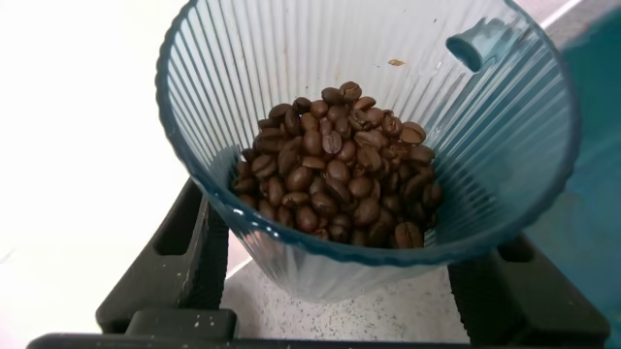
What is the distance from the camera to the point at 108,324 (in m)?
0.07

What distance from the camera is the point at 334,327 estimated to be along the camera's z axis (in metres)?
0.29

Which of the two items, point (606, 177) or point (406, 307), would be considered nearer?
point (606, 177)

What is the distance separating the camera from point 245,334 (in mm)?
353

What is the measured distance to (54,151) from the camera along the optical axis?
0.29m

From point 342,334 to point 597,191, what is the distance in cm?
22.0

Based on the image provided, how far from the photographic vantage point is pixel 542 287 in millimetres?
72

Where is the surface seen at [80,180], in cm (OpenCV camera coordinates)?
(-22.1, 0.7, 30.5)

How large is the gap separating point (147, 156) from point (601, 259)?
1.200 feet

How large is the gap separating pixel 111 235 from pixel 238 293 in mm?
162

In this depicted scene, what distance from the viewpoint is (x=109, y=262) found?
14.18 inches

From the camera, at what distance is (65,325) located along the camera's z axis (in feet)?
1.32

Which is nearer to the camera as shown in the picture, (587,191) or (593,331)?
(593,331)

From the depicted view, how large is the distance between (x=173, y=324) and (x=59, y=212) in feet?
1.11

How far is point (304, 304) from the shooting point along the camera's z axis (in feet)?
1.05

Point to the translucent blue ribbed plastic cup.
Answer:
(369,145)

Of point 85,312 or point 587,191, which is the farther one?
point 85,312

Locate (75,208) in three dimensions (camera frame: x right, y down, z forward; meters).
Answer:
(-0.234, 0.036, 0.317)
